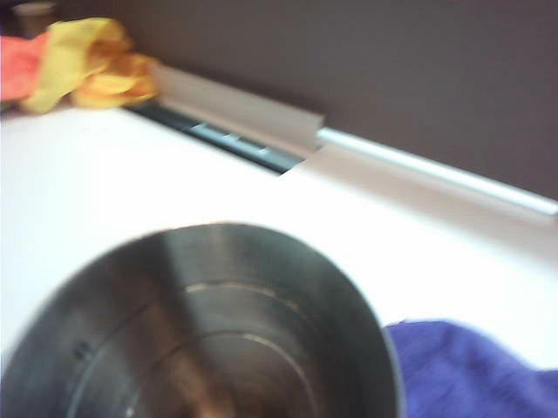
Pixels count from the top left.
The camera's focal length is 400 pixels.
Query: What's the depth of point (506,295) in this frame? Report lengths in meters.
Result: 0.368 m.
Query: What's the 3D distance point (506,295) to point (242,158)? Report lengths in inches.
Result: Approximately 14.3 in.
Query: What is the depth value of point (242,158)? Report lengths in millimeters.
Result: 567 mm from the camera.
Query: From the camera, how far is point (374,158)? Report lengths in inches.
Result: Estimated at 23.0 in.
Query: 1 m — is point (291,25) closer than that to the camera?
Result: Yes
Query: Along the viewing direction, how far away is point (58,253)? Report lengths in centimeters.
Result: About 39.1 cm from the camera.
